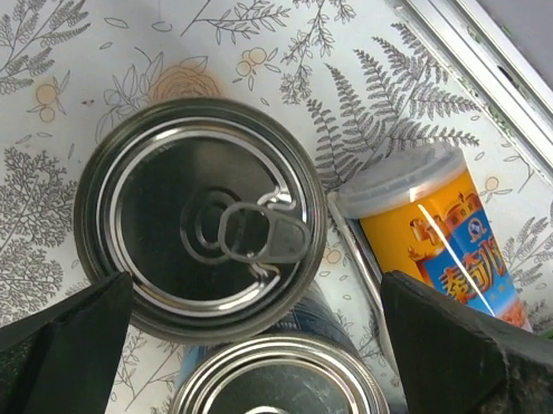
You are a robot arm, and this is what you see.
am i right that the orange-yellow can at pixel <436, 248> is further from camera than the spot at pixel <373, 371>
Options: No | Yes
No
